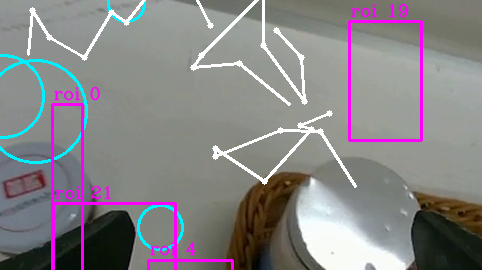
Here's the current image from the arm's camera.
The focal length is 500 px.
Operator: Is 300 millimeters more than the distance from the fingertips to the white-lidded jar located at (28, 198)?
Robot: yes
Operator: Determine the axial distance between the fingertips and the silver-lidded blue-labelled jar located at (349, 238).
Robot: about 26 millimeters
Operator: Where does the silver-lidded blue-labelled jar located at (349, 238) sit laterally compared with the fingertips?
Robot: 31 millimeters to the right
